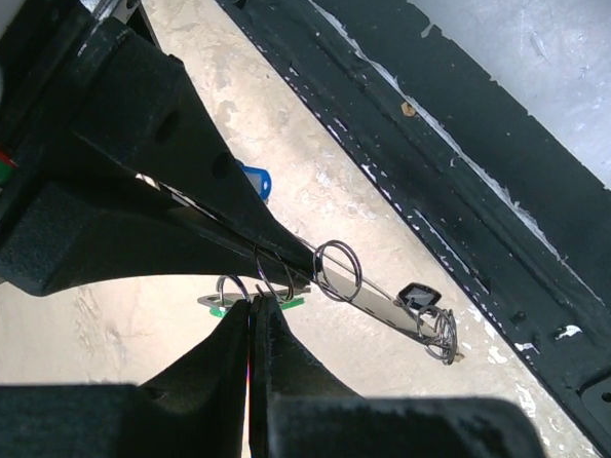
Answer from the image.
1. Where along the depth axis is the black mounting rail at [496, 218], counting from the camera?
31.4 cm
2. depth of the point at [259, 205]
13.6 cm
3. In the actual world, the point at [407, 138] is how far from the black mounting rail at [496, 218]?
8.7 cm
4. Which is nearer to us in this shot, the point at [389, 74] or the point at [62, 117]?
the point at [62, 117]
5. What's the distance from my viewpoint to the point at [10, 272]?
7.6 cm
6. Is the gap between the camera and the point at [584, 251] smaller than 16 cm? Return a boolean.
false
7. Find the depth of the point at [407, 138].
34.1 cm
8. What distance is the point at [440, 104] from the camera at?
32.6 cm
